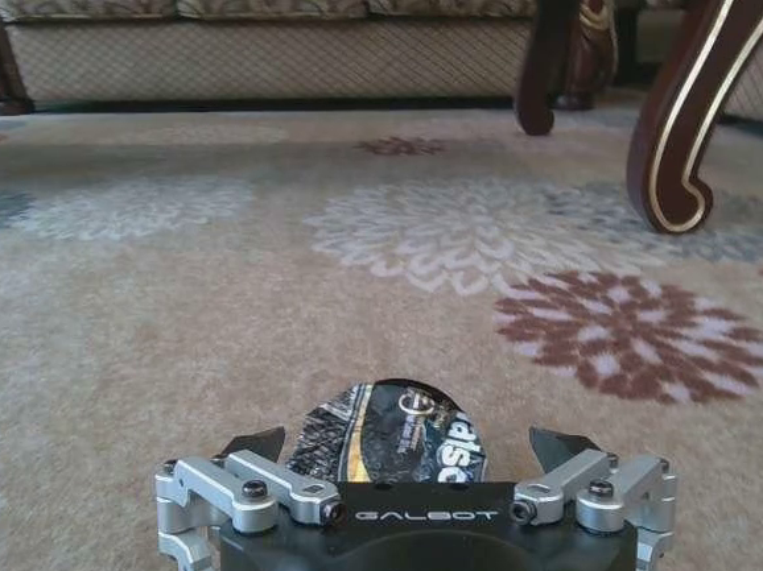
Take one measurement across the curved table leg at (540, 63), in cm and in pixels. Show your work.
Physical size ≈ 8.8 cm
Edges: (524, 60), (560, 68)
Size in pixels = √((560 - 524)² + (68 - 60)²) = 37 px
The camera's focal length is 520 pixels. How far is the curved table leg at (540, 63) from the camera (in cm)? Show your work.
Distance from the camera = focal length · physical size / size in pixels = 520 · 8.8 / 37 = 123.7 cm
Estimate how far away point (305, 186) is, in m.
0.836
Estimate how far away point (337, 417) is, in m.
0.266
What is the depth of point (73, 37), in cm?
155.0
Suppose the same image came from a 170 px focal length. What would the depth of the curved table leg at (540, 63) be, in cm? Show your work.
Distance from the camera = focal length · physical size / size in pixels = 170 · 8.8 / 37 = 40.4 cm
